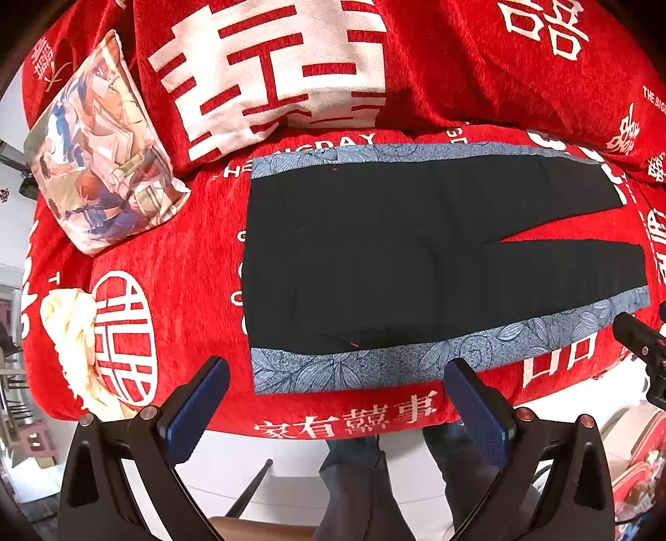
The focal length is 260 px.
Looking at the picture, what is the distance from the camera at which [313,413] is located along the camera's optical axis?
220 millimetres

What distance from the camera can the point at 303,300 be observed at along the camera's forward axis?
8.55 inches

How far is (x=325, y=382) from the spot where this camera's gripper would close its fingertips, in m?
0.087

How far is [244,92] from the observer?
7.77 inches

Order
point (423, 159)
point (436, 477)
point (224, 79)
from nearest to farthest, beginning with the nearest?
point (224, 79), point (423, 159), point (436, 477)

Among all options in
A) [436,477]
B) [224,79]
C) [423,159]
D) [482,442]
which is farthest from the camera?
[436,477]

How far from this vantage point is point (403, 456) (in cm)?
53.3

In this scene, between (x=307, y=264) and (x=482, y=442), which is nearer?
(x=482, y=442)

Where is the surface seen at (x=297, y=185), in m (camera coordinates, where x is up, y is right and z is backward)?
(0.099, -0.039, -0.248)

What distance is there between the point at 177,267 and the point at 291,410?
0.640 ft

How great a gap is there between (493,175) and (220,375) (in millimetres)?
315

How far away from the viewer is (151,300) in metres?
0.244

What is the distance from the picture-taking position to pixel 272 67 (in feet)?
0.589

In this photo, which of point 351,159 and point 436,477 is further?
point 436,477

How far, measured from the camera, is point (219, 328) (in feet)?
0.750

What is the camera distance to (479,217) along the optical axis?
225 mm

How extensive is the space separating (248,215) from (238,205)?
23mm

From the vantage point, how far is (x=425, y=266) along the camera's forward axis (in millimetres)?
216

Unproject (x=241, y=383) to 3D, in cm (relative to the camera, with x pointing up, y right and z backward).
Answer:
(-9.6, -9.0, -21.9)

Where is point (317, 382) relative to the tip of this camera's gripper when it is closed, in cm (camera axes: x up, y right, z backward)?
(-4.8, -1.5, -7.2)

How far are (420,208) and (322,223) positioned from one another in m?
0.096

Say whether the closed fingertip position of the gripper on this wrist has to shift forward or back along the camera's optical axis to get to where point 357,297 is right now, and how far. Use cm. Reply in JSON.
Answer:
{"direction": "forward", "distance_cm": 8.3}

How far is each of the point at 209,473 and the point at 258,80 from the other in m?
0.877

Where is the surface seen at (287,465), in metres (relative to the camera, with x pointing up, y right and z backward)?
(-0.448, -0.118, -0.507)

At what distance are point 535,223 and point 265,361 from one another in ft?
1.019

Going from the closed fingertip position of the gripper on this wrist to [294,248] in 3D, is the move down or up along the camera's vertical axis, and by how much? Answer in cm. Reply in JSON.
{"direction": "up", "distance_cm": 6.6}

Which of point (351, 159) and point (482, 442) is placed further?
point (351, 159)
